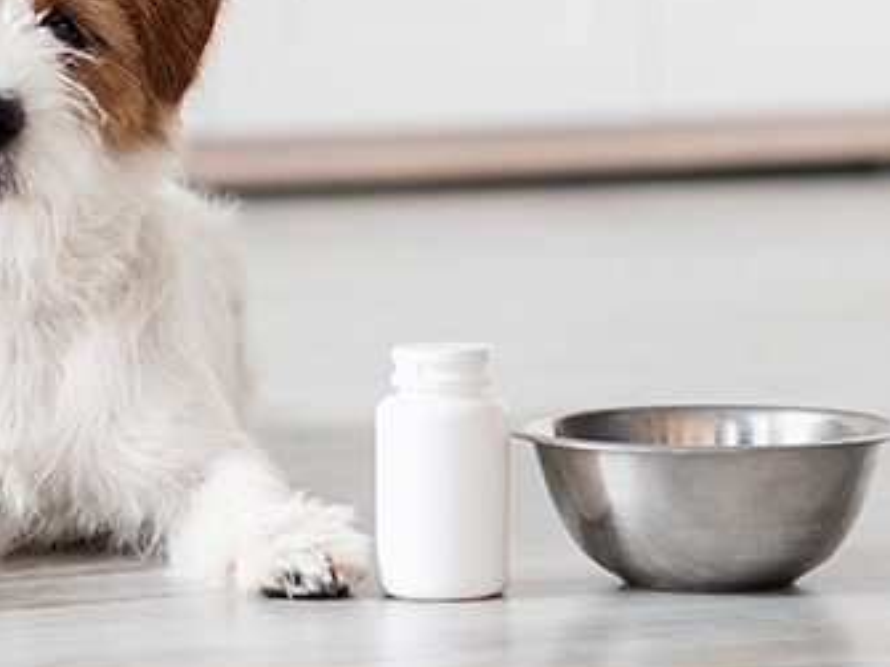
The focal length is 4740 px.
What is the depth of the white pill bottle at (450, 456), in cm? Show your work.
Edge pixels: (442, 342), (440, 601)
True span ≈ 11.0 cm
Apparent span = sqrt((442 - 440)^2 + (601 - 342)^2) = 259 px
Depth = focal length * true span / apparent span = 4740 * 11.0 / 259 = 201.3 cm
